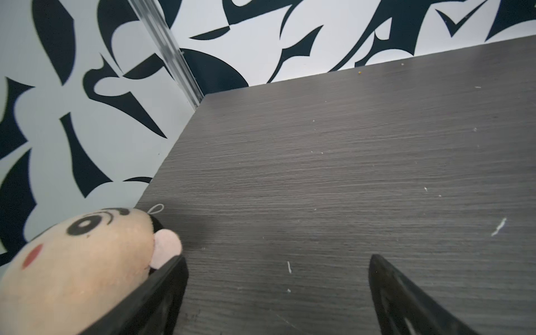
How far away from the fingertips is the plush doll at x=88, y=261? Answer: Roughly 14.9 cm.
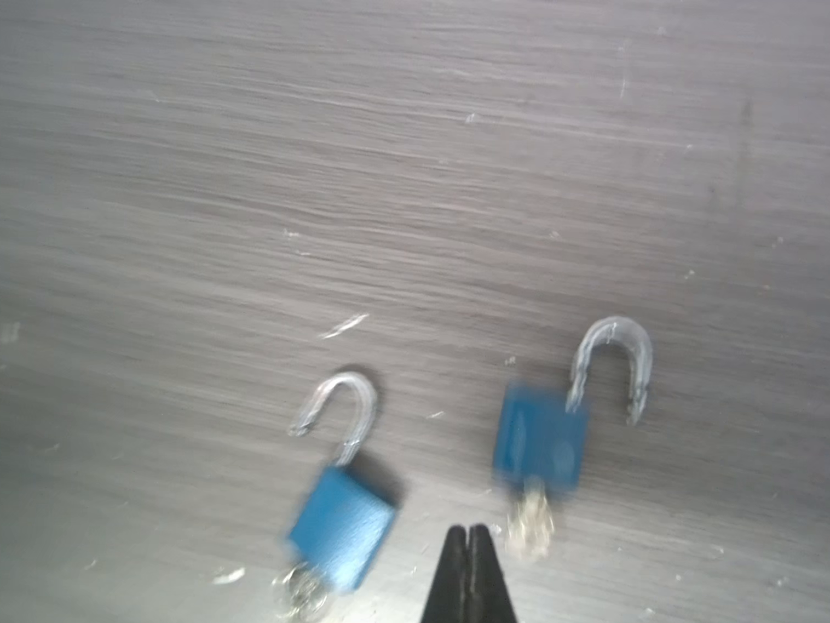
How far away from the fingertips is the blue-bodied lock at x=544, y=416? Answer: Roughly 7.5 cm.
